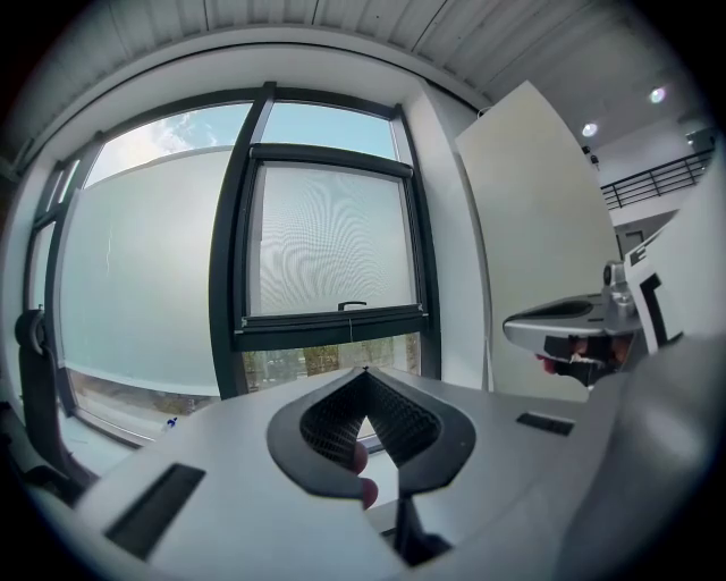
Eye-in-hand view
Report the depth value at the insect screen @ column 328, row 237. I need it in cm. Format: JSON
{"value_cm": 75.9}
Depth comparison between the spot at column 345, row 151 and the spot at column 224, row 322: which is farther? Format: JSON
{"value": "spot at column 345, row 151"}
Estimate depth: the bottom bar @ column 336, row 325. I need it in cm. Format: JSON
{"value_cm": 67.5}
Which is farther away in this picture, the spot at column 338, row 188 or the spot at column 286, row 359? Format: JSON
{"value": "spot at column 338, row 188"}
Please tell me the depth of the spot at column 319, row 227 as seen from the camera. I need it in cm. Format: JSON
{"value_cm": 74.9}
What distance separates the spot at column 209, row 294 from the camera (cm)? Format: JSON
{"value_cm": 48.7}
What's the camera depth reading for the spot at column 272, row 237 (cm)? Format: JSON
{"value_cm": 67.6}
